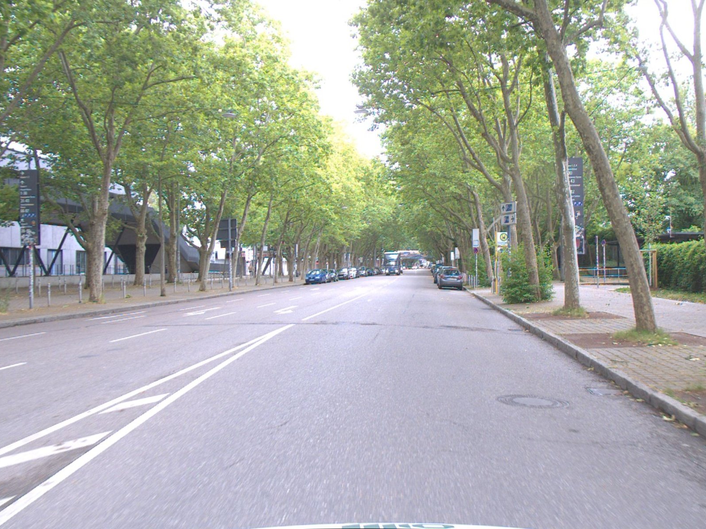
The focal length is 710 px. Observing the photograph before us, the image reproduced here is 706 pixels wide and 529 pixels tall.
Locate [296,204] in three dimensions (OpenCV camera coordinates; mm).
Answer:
(-5094, -5195, 64543)

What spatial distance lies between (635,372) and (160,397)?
21.3 feet

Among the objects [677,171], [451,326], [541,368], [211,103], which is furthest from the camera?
[677,171]

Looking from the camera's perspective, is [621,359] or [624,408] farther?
[621,359]

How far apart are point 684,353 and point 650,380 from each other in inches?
118

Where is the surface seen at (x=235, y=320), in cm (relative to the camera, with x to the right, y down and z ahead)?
(-327, 149, 1982)

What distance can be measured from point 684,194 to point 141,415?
68.3 meters

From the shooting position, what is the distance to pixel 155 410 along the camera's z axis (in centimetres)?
731

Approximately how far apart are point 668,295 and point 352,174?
47870 millimetres

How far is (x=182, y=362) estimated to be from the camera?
1098 centimetres

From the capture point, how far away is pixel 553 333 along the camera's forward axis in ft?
51.8

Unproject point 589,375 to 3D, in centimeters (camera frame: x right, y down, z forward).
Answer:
(356, 160, 1071)

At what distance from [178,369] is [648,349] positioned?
26.0ft

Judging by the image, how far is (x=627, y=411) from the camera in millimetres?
7893

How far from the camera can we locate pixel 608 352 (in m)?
12.1

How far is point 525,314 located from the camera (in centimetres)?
2240

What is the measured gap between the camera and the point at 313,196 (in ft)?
222

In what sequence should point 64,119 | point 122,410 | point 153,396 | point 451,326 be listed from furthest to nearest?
point 64,119, point 451,326, point 153,396, point 122,410

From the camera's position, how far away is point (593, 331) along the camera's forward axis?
15986 mm

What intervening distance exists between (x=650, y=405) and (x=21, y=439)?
673 centimetres

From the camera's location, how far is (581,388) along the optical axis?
9424mm

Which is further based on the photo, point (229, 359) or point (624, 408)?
point (229, 359)

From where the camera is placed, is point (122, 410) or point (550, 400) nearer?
point (122, 410)
